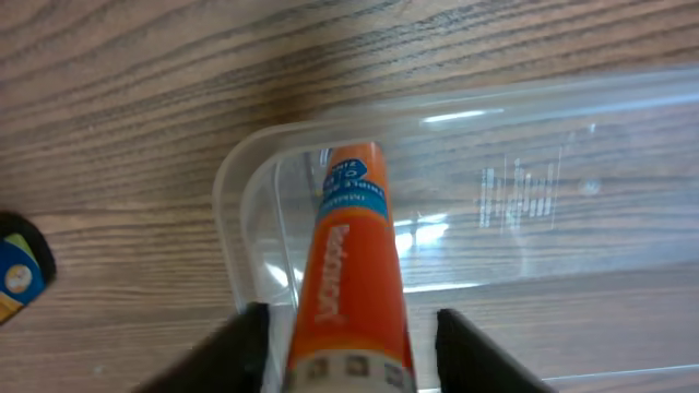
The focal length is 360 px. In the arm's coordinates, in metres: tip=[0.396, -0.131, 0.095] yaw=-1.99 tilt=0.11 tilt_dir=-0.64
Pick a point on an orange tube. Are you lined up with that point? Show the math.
Orange tube: pixel (350, 252)
Going straight down, the gripper lands at: (344, 194)
Error right in the picture ≈ 0.000 m
Error up in the picture ≈ 0.021 m, ignoring height (the point only appears below the landing spot because of the viewpoint)
Picture right, in the arm's axes = (cos(yaw), sin(yaw)) = (cos(-1.99), sin(-1.99)) = (-0.407, -0.913)
Picture up, in the arm's axes = (-sin(yaw), cos(yaw)) = (0.913, -0.407)
Move = error right × picture right + error up × picture up = 0.000 × (-0.407, -0.913) + 0.021 × (0.913, -0.407) = (0.019, -0.009) m
Target = tip + move = (0.396, -0.131) + (0.019, -0.009) = (0.415, -0.140) m
Distance to move = √(0.019² + (-0.009)²) = 0.021 m
Lined up (within 0.02 m)? 0.021 ≥ 0.02, so no
